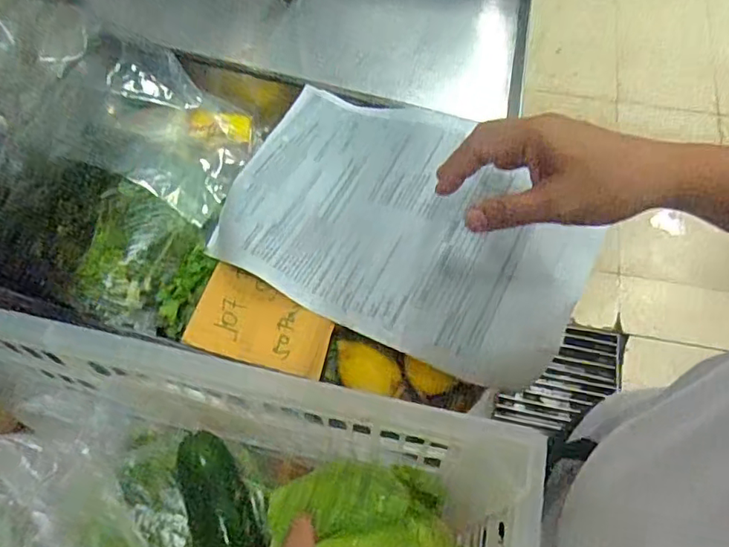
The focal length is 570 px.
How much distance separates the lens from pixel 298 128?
0.57 meters

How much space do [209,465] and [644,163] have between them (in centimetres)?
32.0

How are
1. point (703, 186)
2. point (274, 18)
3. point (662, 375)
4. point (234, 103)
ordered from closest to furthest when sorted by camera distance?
point (703, 186) < point (234, 103) < point (274, 18) < point (662, 375)

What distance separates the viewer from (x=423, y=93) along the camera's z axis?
2.830 feet

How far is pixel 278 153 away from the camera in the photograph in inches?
22.03

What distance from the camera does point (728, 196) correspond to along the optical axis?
0.34 metres

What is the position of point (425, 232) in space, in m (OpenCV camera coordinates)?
(0.054, -0.036, 0.504)

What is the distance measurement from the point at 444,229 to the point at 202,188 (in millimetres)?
225

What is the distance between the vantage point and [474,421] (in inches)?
10.85

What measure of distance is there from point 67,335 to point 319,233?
26.1 cm

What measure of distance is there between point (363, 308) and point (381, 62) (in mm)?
482

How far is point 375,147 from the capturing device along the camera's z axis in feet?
1.83

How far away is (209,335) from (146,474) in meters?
0.14

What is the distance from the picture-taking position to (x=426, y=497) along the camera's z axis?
325mm

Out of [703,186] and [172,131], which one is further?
[172,131]

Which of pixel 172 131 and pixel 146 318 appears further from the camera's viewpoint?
pixel 172 131

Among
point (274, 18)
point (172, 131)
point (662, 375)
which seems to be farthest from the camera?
point (662, 375)

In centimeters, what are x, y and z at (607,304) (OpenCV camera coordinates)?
(58.6, 7.4, 137.8)

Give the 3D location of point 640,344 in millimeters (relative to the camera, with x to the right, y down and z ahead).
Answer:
(661, 170, 1368)

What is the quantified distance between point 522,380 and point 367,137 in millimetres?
274

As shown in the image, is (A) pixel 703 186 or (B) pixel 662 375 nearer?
(A) pixel 703 186

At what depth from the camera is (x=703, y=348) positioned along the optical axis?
53.26 inches

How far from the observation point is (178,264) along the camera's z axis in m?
0.51
